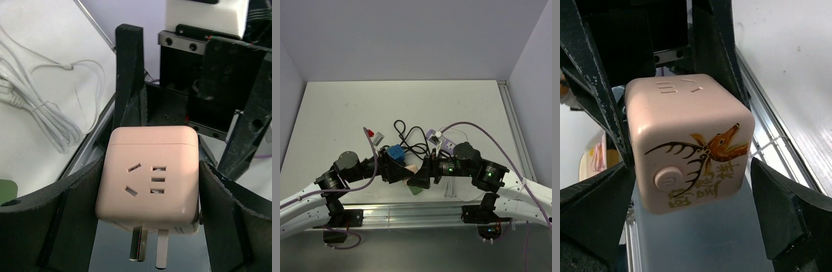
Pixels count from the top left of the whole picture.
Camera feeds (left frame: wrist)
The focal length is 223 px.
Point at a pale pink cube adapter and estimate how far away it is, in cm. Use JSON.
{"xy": [150, 173], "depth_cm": 12.1}
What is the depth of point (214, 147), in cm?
100.5
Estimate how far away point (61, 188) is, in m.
0.09
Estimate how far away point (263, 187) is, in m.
1.14
